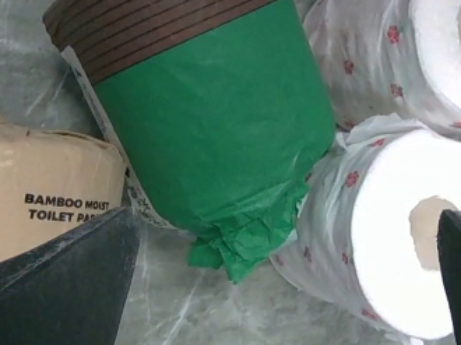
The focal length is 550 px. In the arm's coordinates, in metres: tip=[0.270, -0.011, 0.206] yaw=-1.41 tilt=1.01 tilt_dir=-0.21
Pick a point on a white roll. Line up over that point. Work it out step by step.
White roll: at (430, 38)
Going straight down, the gripper lands at: (187, 204)
Error right in the picture: about 0.117 m
Error up in the picture: about 0.083 m
Picture right, in the arm's axes = (cos(yaw), sin(yaw)) = (cos(-1.41), sin(-1.41)) = (0.160, -0.987)
Picture up, in the arm's axes = (-sin(yaw), cos(yaw)) = (0.987, 0.160)
Move = error right * picture right + error up * picture up = 0.117 * (0.160, -0.987) + 0.083 * (0.987, 0.160) = (0.101, -0.102) m
Target = tip + move = (0.270, -0.011) + (0.101, -0.102) = (0.371, -0.113) m
Length of the move = sqrt(0.101^2 + (-0.102)^2) = 0.144 m
Lined up before moving (within 0.02 m)? 0.144 >= 0.02, so no
